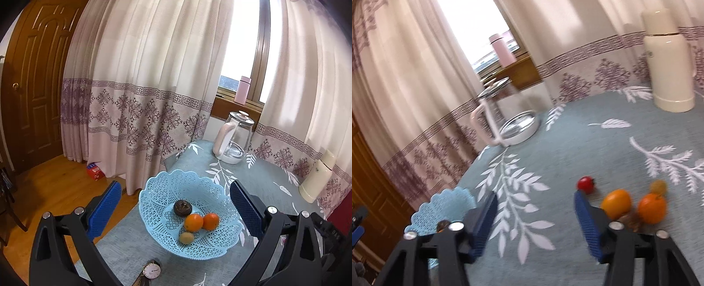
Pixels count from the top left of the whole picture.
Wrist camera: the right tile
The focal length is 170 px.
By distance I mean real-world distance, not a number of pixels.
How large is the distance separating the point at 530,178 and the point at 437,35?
0.76 metres

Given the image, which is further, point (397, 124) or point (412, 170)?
point (412, 170)

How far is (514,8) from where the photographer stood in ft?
1.44

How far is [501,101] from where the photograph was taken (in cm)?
53.3

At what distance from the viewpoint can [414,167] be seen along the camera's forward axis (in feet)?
3.62

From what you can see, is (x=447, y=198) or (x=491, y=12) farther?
(x=491, y=12)

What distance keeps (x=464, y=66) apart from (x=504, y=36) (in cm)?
25.8

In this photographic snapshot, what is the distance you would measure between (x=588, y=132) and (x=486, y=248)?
33.6 cm

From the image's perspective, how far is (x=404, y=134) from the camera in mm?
1030

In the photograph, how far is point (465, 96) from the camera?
2.296 feet

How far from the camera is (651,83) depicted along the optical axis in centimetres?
41.7

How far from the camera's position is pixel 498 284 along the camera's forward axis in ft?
0.58

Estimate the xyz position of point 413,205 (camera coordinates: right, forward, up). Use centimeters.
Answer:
(-116.1, 129.7, -60.1)

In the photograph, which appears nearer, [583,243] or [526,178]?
[583,243]

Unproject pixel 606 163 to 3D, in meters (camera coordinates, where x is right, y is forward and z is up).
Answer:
(0.143, 0.279, -0.036)

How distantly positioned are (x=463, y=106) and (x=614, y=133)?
2.130 feet

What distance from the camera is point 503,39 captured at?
0.61 m
